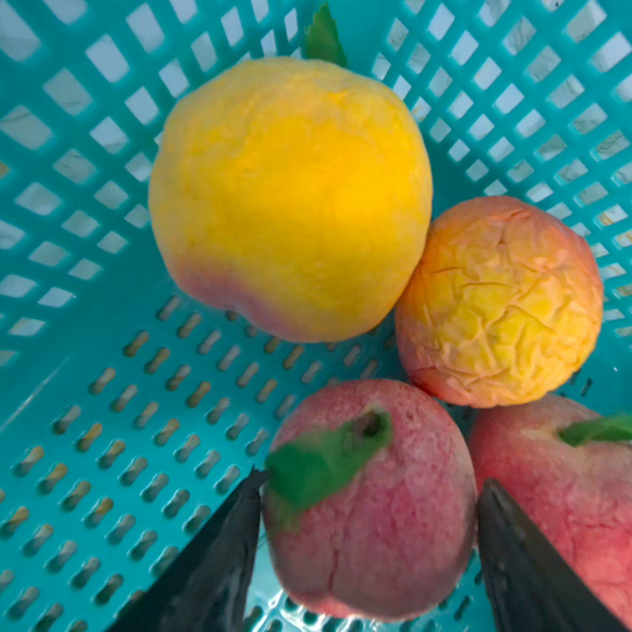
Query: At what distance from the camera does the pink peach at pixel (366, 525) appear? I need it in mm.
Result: 82 millimetres
